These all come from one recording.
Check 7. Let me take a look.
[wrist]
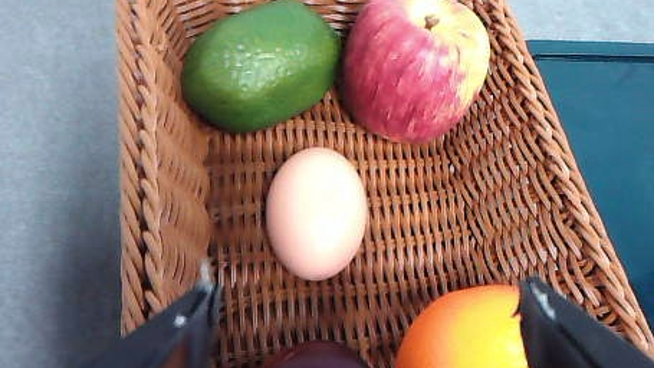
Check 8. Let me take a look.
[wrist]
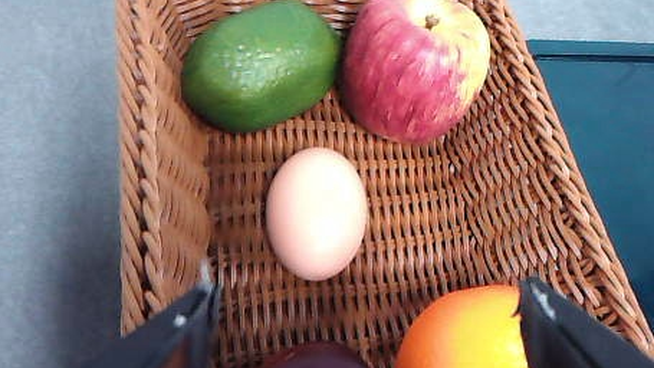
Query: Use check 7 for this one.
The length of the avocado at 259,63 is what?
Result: 0.078 meters
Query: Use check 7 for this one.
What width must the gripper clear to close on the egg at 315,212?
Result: 0.044 meters
